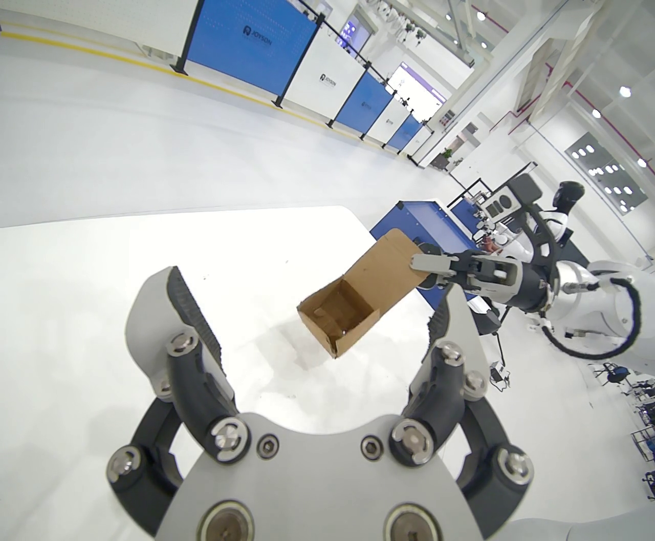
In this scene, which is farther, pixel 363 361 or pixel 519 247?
pixel 519 247

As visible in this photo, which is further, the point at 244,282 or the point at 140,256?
the point at 244,282

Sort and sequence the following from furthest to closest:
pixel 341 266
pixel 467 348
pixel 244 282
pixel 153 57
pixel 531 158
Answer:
pixel 531 158 → pixel 153 57 → pixel 341 266 → pixel 244 282 → pixel 467 348

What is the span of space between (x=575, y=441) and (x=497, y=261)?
14.423 feet

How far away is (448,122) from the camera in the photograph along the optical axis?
5.14 m

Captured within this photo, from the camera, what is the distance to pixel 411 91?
5211 mm

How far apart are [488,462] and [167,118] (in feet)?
7.73

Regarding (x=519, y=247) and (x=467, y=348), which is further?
(x=519, y=247)

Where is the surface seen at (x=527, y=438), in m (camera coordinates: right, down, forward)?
(1.935, 1.500, 2.106)

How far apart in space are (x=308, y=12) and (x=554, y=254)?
373.3 cm

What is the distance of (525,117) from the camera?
4920 mm

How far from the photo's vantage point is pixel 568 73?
12.977 feet

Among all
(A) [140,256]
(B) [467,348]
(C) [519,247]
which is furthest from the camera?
(C) [519,247]

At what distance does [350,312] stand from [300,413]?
0.525ft

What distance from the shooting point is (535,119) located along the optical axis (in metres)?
4.84

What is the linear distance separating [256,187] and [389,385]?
1770mm

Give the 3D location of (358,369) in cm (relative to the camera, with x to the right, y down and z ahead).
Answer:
(7.3, 17.0, 45.2)

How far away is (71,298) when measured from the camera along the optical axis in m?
0.26

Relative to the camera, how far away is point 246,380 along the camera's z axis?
321 mm

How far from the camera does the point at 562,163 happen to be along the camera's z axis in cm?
478.5

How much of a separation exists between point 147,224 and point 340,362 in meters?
0.39

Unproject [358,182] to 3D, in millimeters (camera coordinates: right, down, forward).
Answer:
(551, -1308, 3387)

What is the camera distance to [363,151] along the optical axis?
15.298ft
